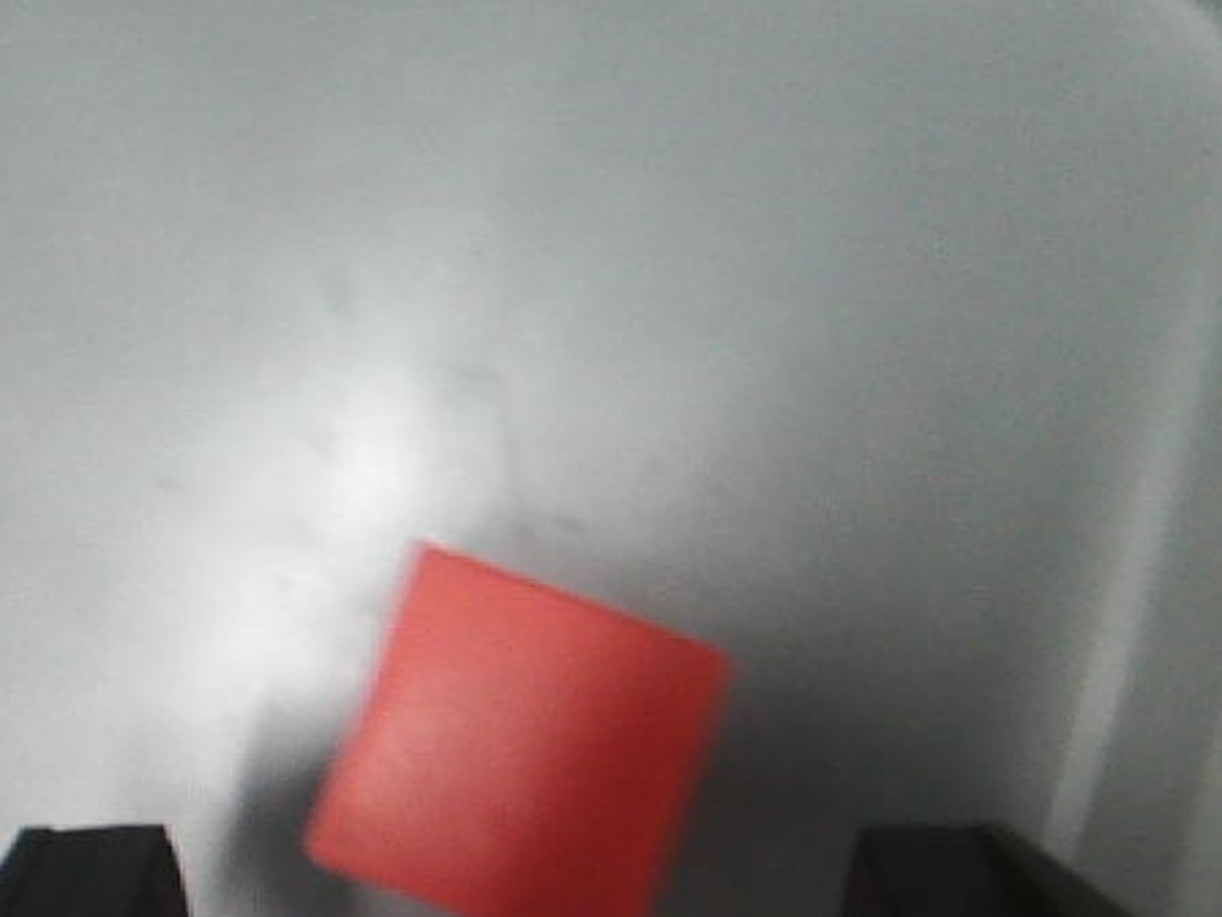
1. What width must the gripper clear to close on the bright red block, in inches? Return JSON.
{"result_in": 1.4}
